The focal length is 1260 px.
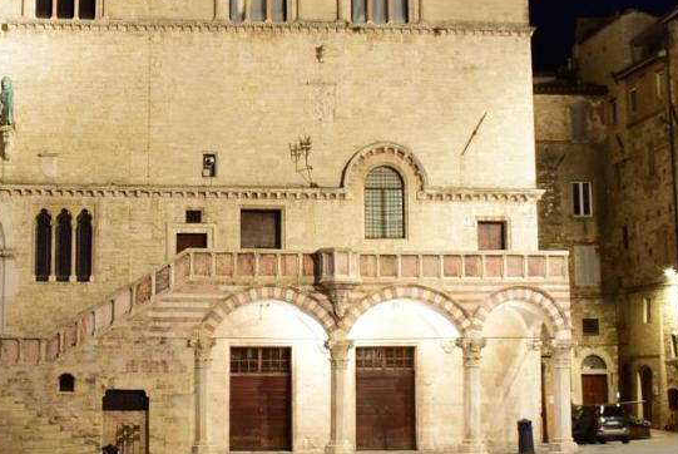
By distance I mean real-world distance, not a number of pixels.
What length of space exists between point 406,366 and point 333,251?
4.17 m

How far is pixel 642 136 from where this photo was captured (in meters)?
46.3

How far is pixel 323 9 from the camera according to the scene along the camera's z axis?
1362 inches

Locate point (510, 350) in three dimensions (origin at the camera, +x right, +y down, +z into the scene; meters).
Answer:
(4.39, 3.18, 33.51)

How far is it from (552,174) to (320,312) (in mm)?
19721

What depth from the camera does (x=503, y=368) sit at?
33438 millimetres

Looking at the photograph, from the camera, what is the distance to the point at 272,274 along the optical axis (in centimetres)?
3094

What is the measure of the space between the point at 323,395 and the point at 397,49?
9650 mm

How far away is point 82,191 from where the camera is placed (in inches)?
1287

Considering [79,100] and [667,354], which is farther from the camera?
[667,354]

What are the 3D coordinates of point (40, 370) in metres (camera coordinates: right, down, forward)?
(-6.99, 3.38, 29.04)

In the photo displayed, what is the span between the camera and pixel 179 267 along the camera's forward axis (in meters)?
30.5

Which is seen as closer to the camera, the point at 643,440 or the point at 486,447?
the point at 486,447

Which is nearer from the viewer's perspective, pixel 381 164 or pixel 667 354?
pixel 381 164

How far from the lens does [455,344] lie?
32.7 meters

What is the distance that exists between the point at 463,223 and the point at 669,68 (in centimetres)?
1372

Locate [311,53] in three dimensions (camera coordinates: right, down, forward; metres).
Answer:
(-0.76, -4.73, 34.20)

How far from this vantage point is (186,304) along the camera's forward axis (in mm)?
30398

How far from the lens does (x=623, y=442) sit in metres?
37.6

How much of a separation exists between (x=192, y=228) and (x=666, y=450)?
509 inches

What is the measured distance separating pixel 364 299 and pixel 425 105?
6.30 m
